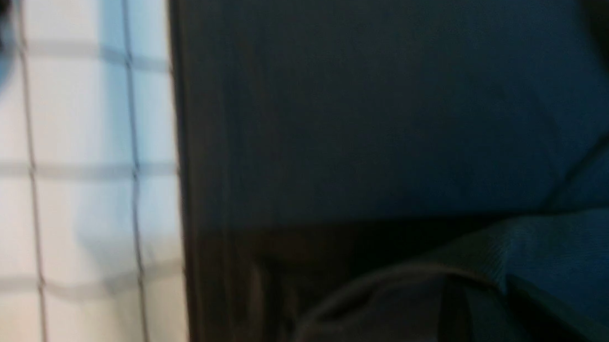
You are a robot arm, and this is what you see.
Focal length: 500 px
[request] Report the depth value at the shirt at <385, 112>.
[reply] 26.8 cm
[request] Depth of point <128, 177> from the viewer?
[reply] 19.7 cm
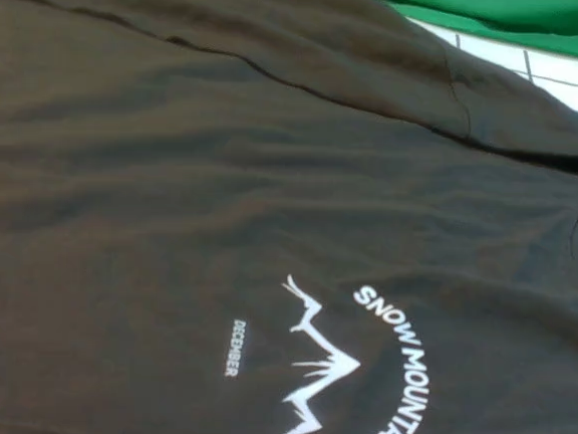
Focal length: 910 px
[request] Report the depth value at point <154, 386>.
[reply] 31.0 cm
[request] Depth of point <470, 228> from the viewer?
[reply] 41.9 cm
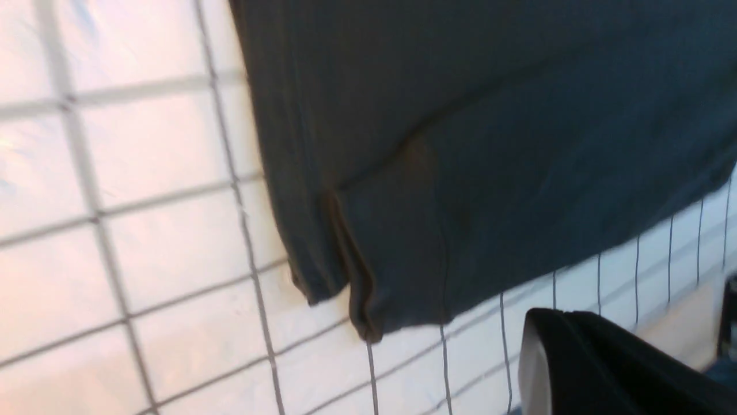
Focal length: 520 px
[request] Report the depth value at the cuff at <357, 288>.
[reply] 25.6 cm
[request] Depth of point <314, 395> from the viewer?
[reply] 25.7 cm
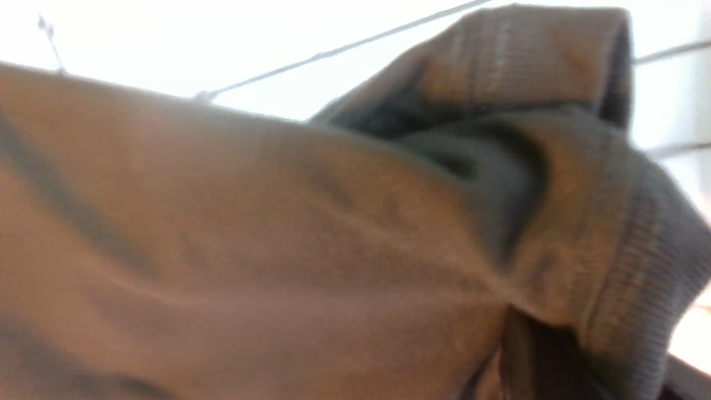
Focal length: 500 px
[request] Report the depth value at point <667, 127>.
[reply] 19.3 cm
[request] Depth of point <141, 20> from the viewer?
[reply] 17.7 cm
